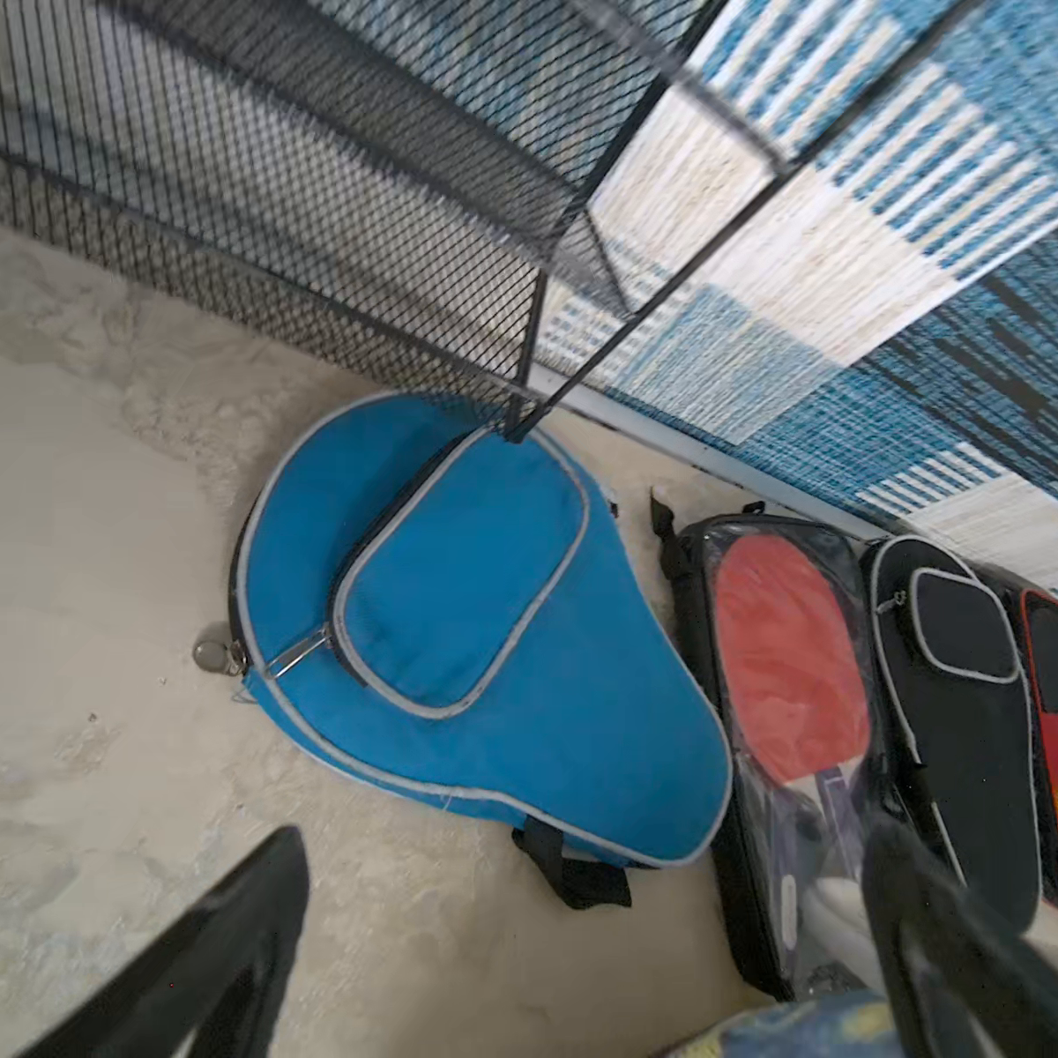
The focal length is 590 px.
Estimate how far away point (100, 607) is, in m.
0.25
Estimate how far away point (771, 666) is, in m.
0.39
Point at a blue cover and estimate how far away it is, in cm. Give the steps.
Position in the image: (532, 703)
Opposite edges: (242, 542), (697, 685)
Apparent size = sqrt((697 - 242)**2 + (685 - 542)**2) = 477 px
Physical size ~ 24.5 cm
Distance = focal length * physical size / apparent size = 590 * 24.5 / 477 = 30.3 cm
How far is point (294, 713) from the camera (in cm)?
24.7
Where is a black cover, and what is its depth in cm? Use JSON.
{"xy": [962, 718], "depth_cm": 46.7}
